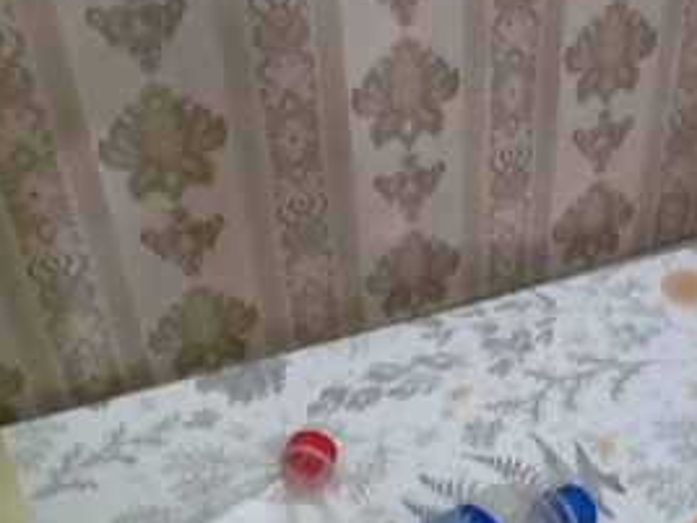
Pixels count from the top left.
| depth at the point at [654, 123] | 0.689 m |
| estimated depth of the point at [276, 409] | 0.635 m |
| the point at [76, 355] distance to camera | 0.643 m |
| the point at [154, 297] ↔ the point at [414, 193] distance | 0.172 m |
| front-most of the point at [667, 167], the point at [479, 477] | The point at [479, 477] |
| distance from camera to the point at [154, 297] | 0.637 m |
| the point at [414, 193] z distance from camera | 0.656 m |
